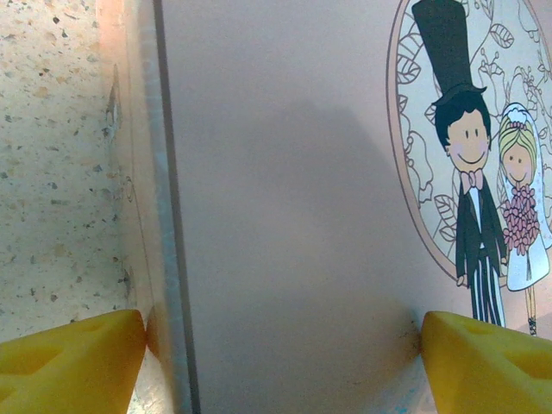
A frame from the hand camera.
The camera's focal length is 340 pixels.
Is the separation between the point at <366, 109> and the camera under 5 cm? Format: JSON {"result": false}
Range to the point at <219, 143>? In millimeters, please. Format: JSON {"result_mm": 73}
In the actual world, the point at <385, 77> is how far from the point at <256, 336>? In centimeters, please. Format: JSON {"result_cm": 8.0}
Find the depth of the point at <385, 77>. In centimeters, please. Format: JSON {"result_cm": 9.8}
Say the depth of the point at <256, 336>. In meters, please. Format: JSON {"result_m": 0.073}
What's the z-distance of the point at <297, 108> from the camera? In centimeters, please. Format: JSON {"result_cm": 8.3}
